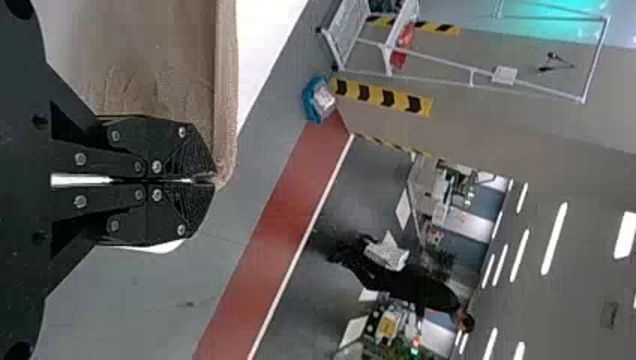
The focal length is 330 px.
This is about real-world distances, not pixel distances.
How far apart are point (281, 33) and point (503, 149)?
6.787 ft

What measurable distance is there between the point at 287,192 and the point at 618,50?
2.298 metres

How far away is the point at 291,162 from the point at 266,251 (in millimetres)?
717

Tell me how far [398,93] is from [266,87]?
939 millimetres

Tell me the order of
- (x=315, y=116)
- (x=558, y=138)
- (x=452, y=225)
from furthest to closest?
1. (x=452, y=225)
2. (x=315, y=116)
3. (x=558, y=138)

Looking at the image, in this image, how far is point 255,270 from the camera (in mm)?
2460

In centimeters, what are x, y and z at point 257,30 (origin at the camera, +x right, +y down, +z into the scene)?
(-11.6, -26.1, 57.2)

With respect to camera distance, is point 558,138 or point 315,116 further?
point 315,116

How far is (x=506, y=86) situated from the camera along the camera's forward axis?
81.46 inches

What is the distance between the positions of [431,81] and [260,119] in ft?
3.866

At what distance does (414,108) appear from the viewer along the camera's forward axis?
2.235m

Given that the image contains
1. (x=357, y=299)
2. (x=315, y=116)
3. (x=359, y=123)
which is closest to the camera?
(x=315, y=116)

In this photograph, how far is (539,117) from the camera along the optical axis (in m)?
1.922

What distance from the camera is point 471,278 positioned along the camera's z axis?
503.88 inches

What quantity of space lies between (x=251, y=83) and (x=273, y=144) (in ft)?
5.086

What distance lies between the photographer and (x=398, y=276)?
171.60 inches

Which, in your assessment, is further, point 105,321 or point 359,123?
point 359,123

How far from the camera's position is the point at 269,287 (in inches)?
108.91

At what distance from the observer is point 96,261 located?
1.288 meters

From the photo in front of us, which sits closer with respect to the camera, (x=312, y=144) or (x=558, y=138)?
(x=558, y=138)

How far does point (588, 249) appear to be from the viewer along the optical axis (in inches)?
159.80

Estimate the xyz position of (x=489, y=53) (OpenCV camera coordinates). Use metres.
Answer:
(1.122, -0.844, 2.175)

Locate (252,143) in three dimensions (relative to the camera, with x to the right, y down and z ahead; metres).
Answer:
(-0.417, -0.210, 1.939)
